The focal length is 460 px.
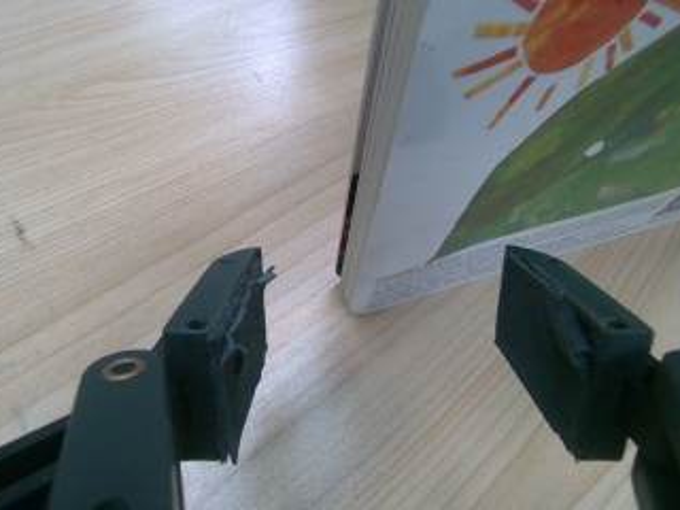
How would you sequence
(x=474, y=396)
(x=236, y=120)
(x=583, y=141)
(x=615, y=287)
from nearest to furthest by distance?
(x=583, y=141) → (x=474, y=396) → (x=615, y=287) → (x=236, y=120)

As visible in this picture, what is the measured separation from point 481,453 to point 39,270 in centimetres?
15.6

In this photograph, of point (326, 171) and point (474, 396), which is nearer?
point (474, 396)

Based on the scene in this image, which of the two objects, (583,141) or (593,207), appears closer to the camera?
(583,141)

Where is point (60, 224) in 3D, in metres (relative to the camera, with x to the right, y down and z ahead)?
(-0.103, -0.011, 0.168)

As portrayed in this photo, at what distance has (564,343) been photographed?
0.07 metres

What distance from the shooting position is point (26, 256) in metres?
0.16

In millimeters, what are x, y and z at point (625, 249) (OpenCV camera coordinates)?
(112, -2, 181)

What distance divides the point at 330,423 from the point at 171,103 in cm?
15.8

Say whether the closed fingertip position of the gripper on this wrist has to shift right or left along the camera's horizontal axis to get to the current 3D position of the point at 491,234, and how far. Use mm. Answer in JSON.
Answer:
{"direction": "right", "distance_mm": 40}

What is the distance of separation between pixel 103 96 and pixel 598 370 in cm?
22.0

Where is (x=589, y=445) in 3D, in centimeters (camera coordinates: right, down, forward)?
(3.9, 3.0, 7.2)

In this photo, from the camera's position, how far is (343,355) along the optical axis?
149 mm

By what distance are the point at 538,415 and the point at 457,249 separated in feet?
0.19

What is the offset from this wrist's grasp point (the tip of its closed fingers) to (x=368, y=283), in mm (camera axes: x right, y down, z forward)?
(1, 1, 29)

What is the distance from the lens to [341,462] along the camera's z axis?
13.1 centimetres

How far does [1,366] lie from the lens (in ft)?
0.45

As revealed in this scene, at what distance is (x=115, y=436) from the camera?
5.4cm

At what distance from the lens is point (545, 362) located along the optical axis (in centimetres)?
8.1

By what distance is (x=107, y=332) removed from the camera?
0.15 metres

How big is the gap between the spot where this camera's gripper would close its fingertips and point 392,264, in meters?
0.03

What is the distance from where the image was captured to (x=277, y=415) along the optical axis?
137 millimetres

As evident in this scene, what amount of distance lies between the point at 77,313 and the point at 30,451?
0.326 ft

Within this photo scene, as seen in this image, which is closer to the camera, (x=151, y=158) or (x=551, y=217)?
(x=551, y=217)

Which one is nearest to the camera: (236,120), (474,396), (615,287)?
(474,396)

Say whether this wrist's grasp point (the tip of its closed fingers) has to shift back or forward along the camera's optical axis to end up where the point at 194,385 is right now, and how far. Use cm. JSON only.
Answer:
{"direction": "back", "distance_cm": 4.3}

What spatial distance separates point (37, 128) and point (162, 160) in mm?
58
